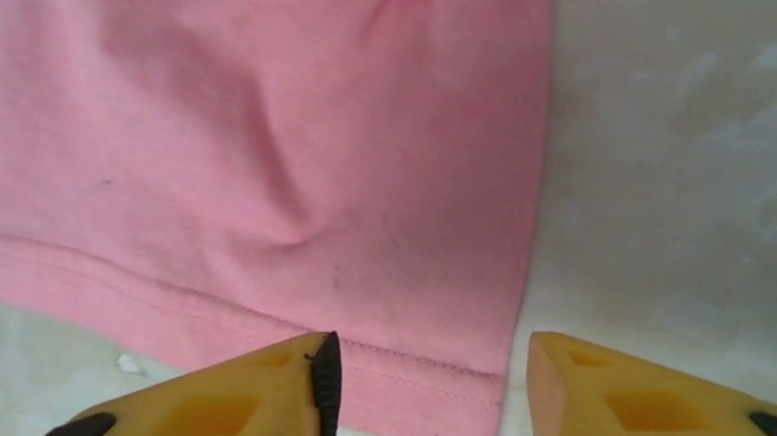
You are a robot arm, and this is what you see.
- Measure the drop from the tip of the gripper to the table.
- Roughly 0.05 meters
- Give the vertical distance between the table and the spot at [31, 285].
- Roughly 0.00 meters
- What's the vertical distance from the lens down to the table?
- Roughly 0.14 meters
